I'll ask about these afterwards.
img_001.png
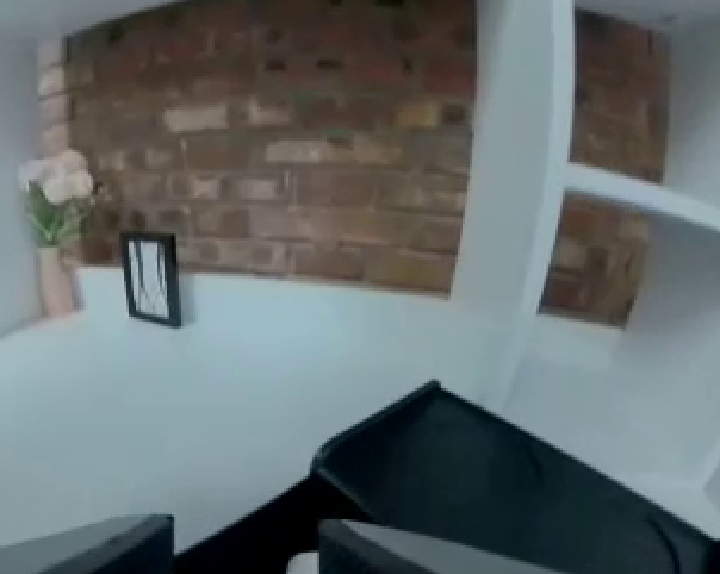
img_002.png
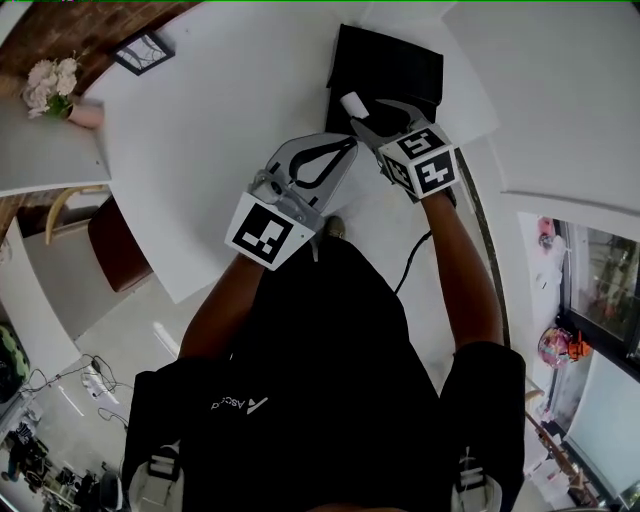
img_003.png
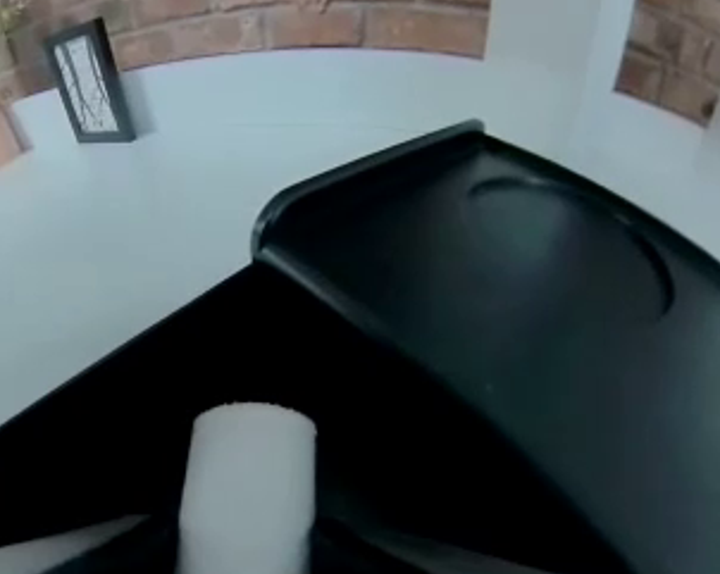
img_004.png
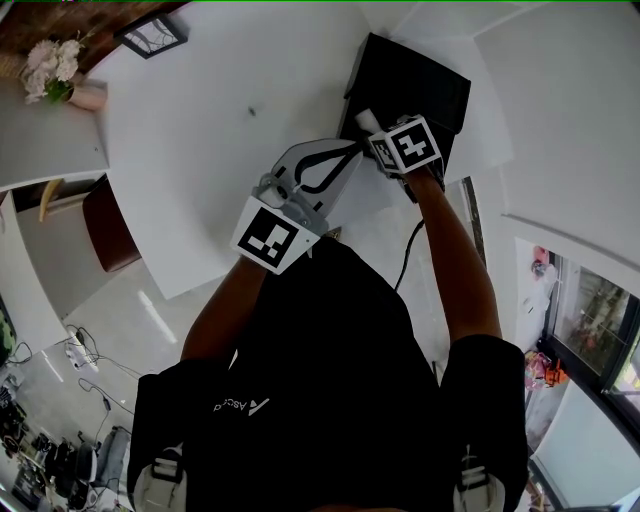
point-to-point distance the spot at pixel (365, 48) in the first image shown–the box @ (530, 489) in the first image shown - 57 cm.
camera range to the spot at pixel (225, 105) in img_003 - 40 cm.
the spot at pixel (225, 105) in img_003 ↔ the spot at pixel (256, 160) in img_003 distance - 12 cm.
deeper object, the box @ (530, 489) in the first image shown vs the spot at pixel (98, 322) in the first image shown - The spot at pixel (98, 322) in the first image shown.
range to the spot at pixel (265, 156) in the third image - 35 cm.
